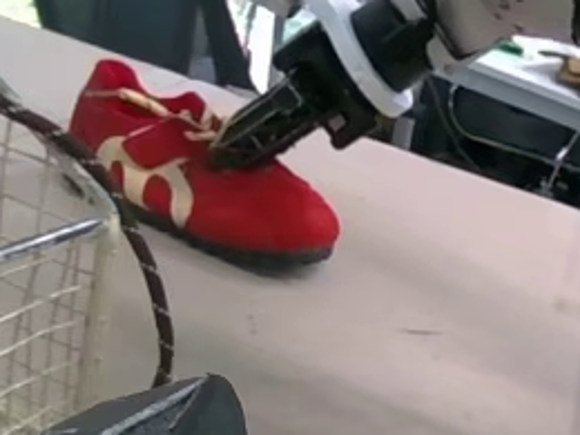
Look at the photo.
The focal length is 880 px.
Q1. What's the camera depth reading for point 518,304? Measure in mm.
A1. 501 millimeters

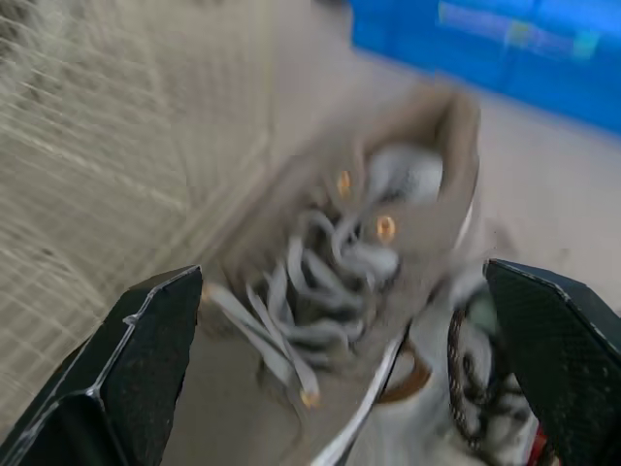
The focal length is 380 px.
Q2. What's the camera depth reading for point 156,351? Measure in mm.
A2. 72 millimeters

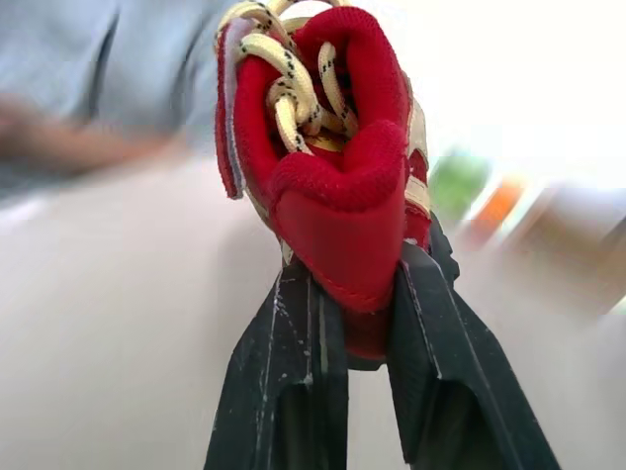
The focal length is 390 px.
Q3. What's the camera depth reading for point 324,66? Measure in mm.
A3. 80 millimeters

